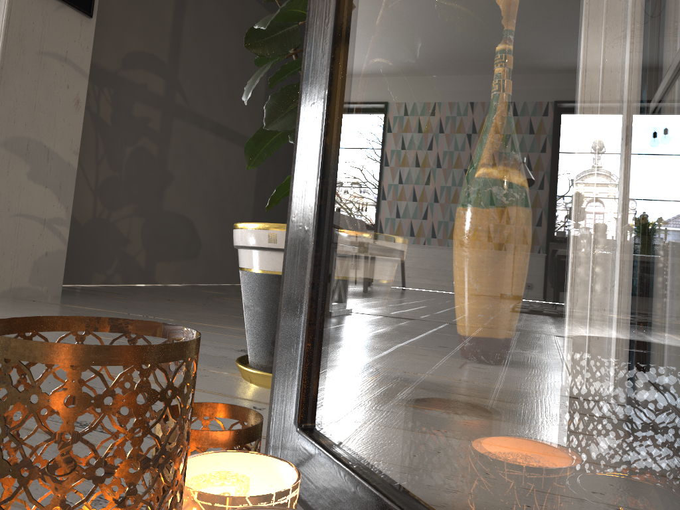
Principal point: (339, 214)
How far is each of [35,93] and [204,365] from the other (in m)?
1.59

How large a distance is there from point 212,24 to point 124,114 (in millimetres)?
1143

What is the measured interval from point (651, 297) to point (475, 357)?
123mm

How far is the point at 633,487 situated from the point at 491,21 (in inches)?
10.8

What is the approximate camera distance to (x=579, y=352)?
0.29 m

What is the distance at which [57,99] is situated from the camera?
2.36 metres

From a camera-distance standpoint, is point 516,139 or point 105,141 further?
point 105,141

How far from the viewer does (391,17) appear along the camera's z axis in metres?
0.50

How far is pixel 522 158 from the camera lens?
13.3 inches

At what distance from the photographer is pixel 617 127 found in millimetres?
280

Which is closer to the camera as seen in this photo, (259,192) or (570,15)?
(570,15)

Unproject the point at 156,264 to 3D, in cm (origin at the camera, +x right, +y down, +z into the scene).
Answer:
(-116, 31, 370)

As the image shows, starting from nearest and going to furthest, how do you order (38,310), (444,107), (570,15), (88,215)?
1. (570,15)
2. (444,107)
3. (38,310)
4. (88,215)

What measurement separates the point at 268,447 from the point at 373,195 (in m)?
0.31

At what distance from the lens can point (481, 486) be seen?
1.10ft

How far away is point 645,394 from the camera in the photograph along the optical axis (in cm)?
25

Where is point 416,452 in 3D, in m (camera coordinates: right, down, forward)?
(0.05, 0.16, 0.40)

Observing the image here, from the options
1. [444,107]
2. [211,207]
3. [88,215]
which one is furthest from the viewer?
[211,207]

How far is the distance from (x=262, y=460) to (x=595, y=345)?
239mm

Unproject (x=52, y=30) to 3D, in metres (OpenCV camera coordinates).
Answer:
(-1.14, -0.73, 2.32)

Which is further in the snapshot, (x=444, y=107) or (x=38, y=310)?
(x=38, y=310)

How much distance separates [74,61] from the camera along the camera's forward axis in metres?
2.43

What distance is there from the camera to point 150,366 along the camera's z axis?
0.91ft
